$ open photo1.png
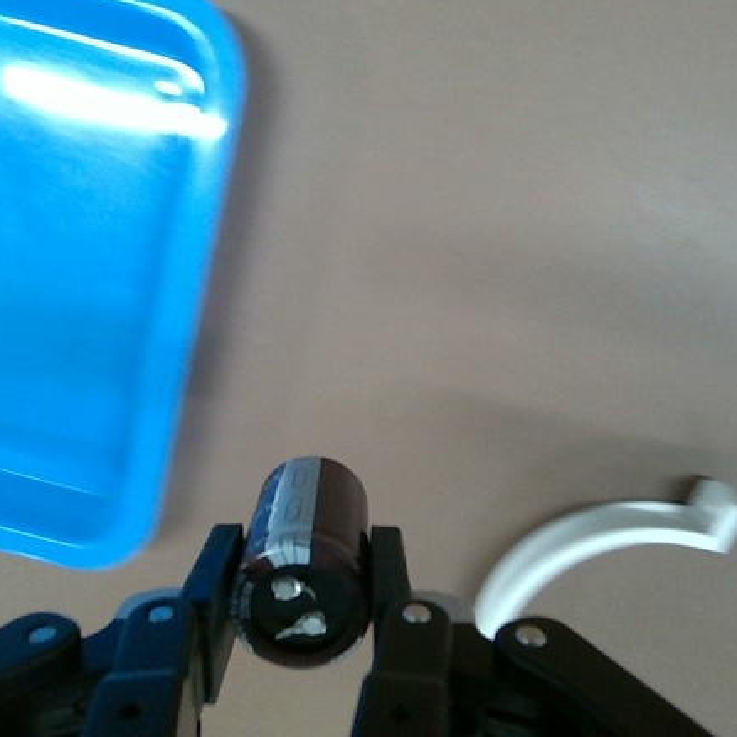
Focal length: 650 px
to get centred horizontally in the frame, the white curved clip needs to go left.
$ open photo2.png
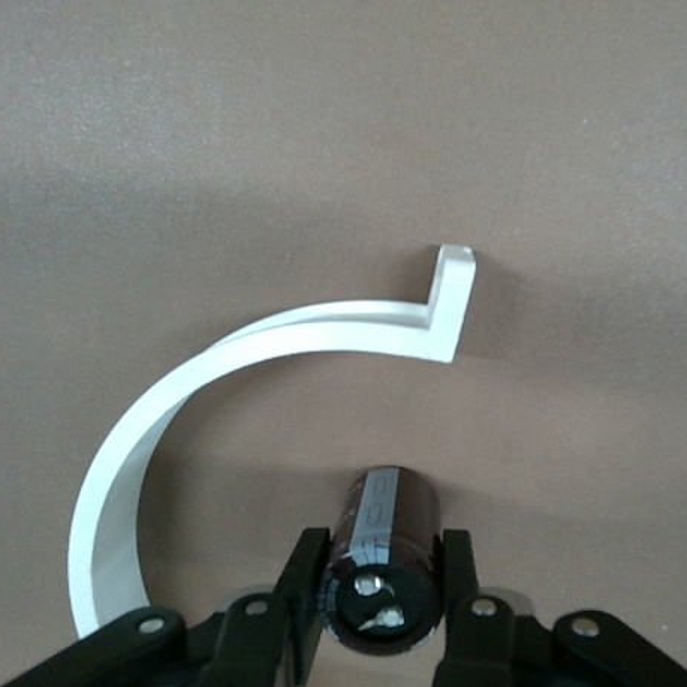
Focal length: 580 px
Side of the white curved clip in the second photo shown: left.
